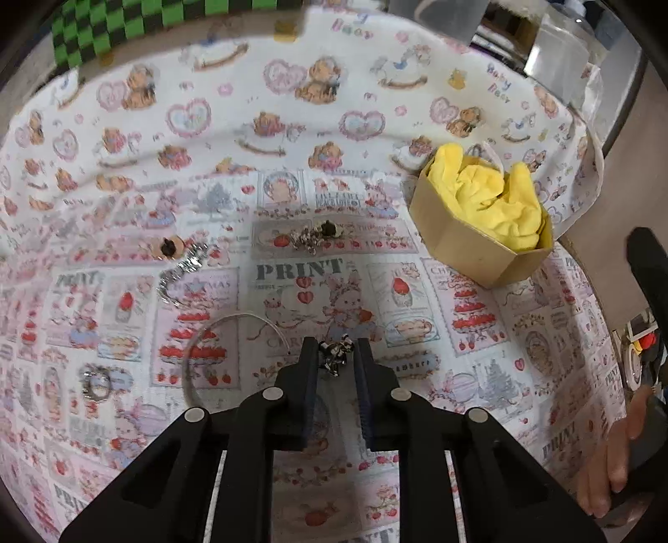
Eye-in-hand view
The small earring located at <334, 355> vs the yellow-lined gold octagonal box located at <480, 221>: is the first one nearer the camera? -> Yes
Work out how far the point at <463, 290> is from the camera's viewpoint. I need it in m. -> Around 0.164m.
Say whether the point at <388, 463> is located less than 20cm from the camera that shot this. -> Yes
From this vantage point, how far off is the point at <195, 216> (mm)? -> It's roughly 167mm from the lens.
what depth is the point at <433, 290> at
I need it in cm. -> It's 16.1cm away.
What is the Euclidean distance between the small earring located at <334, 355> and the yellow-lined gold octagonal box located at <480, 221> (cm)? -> Somewhere around 15.7cm.
